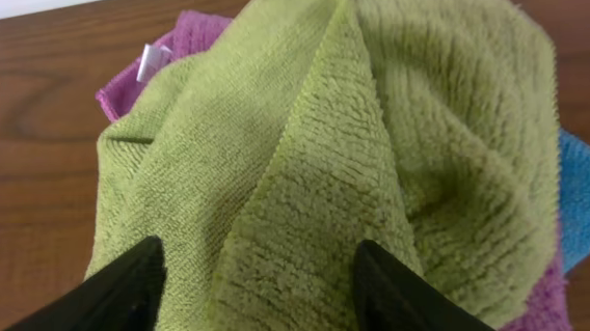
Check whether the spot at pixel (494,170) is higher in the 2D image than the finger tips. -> yes
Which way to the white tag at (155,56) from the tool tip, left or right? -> left
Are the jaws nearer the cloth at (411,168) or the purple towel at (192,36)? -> cloth
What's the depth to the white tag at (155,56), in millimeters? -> 191
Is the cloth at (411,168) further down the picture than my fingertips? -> no
